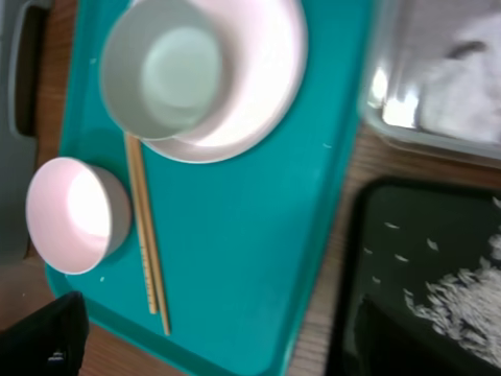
- in-plane offset from the tool axis to the plate at <260, 25>: right: 1.3 inches and up: 3.0 inches
- the tray at <244, 209> lateral position vs fingertips: right: 0.9 inches
- the thin wooden chopstick at <144, 217> L/R of the gripper: left
- the tray at <244, 209> ahead of fingertips along the gripper's pointing direction: 8.2 inches
- the pale pink bowl at <77, 210> side relative to gripper (left/right): left
- remaining stroke from the jaw tips to the pale pink bowl at <77, 210>: 10.7 inches
- the plate at <260, 25> forward distance from tips along the gripper's axis: 9.7 inches
- end effector to the thin wooden chopstick at <144, 217> axial: 9.5 inches
